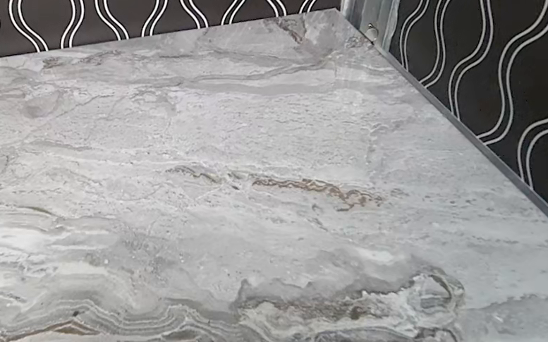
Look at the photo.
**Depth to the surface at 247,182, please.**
approx. 293 mm

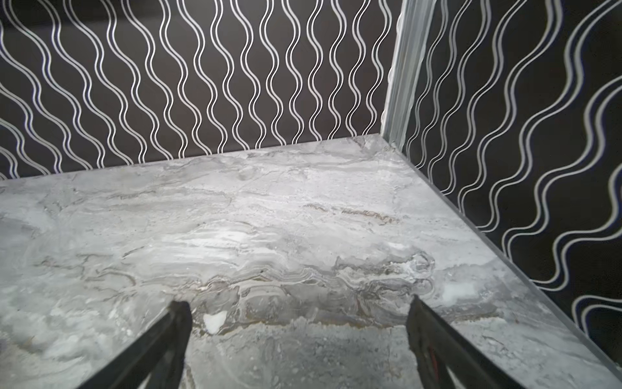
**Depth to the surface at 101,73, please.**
approx. 372 mm

